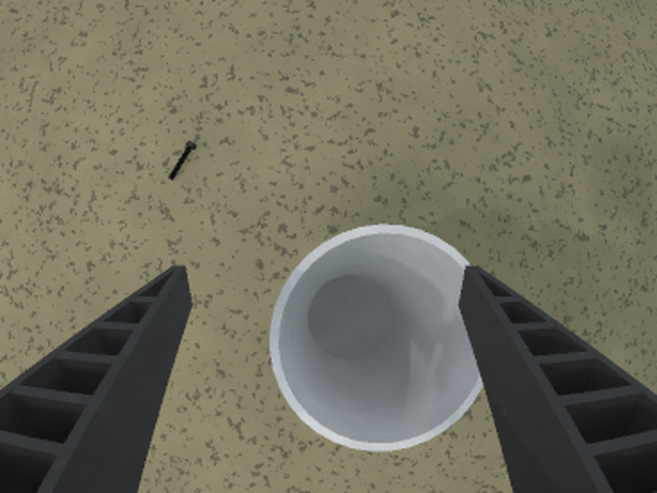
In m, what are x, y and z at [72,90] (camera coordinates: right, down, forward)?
(-0.172, -0.105, 0.259)

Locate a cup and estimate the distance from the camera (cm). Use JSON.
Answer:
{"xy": [375, 338], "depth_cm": 25.5}

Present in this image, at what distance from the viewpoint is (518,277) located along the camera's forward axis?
26.8cm

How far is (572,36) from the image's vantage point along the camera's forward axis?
28.7 cm

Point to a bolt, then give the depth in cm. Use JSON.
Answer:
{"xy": [182, 158], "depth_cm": 25.6}

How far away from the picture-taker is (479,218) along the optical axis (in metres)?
0.27

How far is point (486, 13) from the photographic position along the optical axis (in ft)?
0.93

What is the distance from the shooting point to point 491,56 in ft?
0.92

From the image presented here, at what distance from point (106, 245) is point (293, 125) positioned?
0.445ft

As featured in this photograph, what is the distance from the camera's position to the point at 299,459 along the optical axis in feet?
0.82

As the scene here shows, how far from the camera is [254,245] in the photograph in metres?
0.26

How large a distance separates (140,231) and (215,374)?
0.314 feet

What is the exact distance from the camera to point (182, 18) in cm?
26.8

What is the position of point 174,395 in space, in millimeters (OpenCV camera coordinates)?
(-91, 88, 248)
